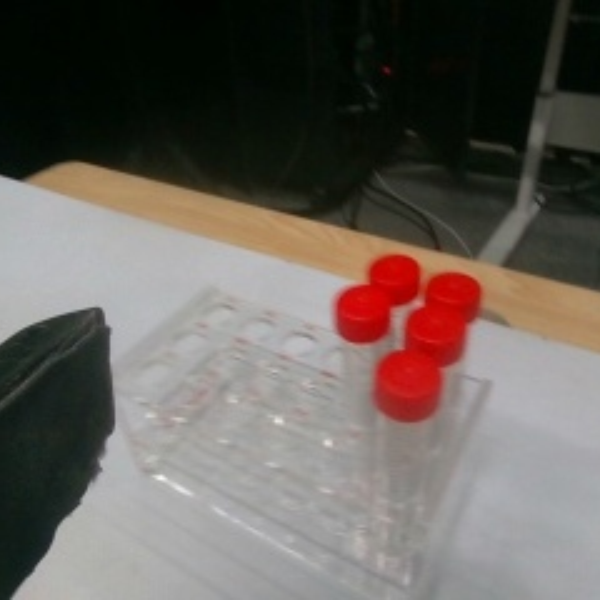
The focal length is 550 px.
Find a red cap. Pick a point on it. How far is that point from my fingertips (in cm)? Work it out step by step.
Where the fingertips would meet: pixel (361, 331), depth ≈ 11.2 cm
Red cap: pixel (406, 373), depth ≈ 16.0 cm
Forward = object depth − fingertip depth = 16.0 − 11.2 = 4.8 cm
Right of the fingertips ≈ 1.7 cm
Down from the fingertips ≈ 1.5 cm
Total distance = √(forward² + right² + down²) = √(4.8² + 1.7² + 1.5²) = 5.3 cm
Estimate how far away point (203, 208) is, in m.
0.57
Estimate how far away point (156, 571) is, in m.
0.24
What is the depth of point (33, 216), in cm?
52.5
